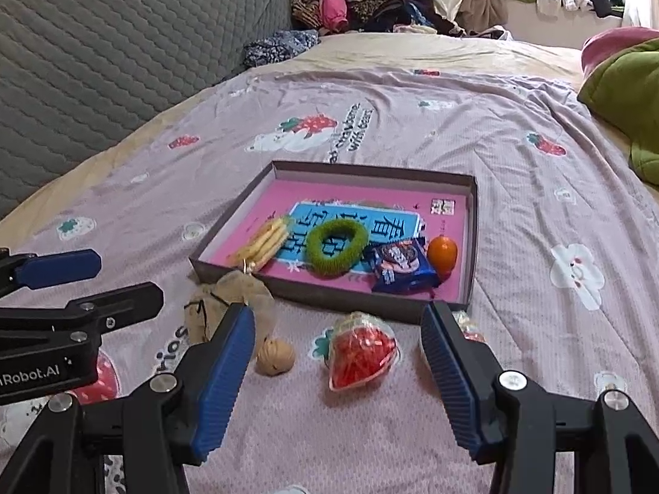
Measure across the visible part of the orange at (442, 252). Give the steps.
Actual size ≈ 3.6 cm
Edge pixels: (432, 239), (454, 268)
Apparent size = √((454 - 432)² + (268 - 239)²) = 36 px
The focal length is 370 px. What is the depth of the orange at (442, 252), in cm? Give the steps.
Distance = focal length × actual size / apparent size = 370 × 3.6 / 36 = 37.0 cm
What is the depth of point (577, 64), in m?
1.073
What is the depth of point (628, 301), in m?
0.287
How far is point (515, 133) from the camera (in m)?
0.599
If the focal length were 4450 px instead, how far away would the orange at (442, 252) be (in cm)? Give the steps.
Distance = focal length × actual size / apparent size = 4450 × 3.6 / 36 = 445.0 cm
